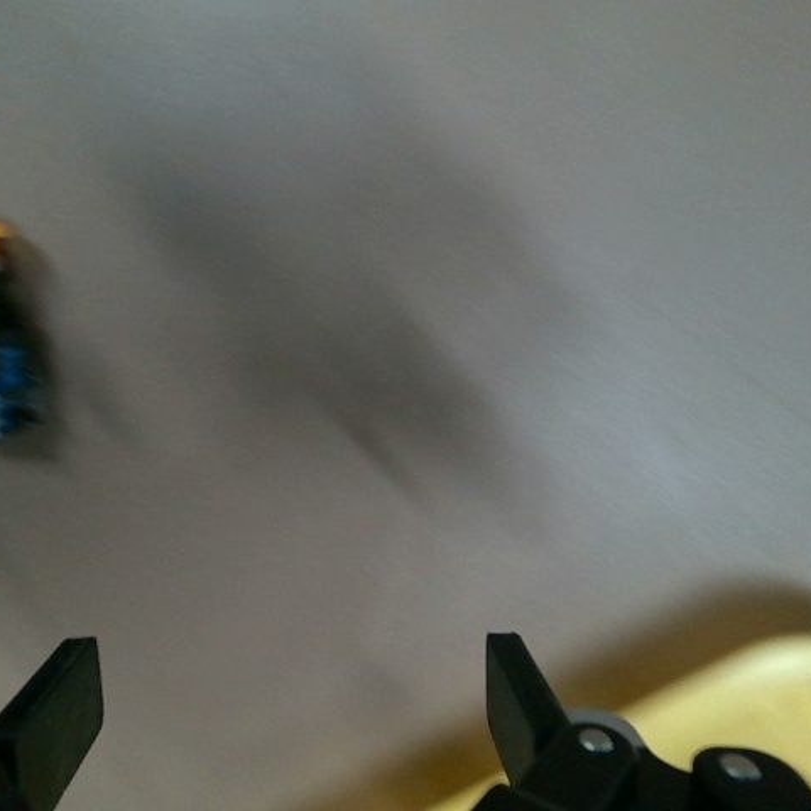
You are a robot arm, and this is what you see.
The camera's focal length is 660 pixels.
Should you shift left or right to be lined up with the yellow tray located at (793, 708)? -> My answer: right.
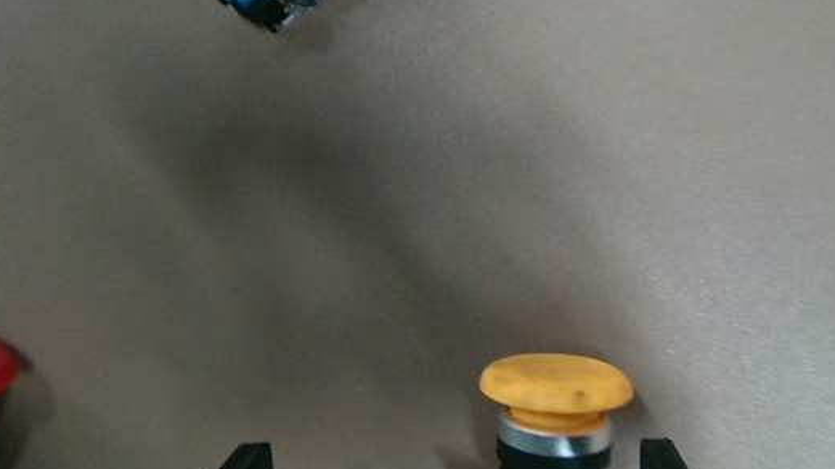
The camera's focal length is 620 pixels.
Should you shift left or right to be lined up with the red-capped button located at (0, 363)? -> My answer: left.
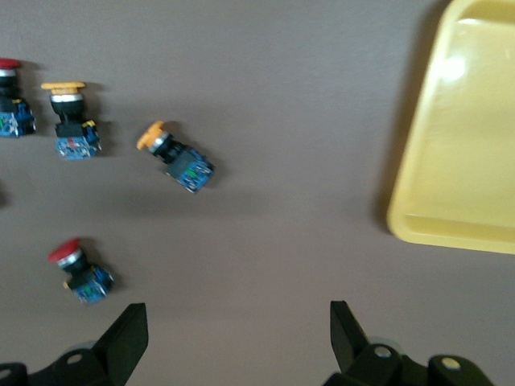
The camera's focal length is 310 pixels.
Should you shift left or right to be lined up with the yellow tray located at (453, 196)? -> My answer: right.
